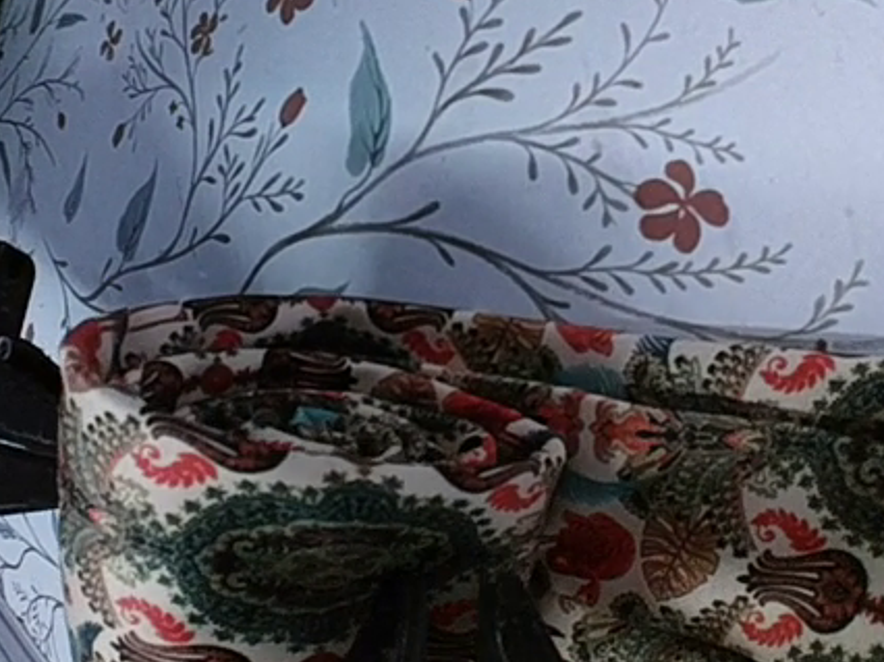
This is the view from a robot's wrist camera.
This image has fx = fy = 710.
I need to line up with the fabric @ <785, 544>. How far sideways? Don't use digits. two inches to the right
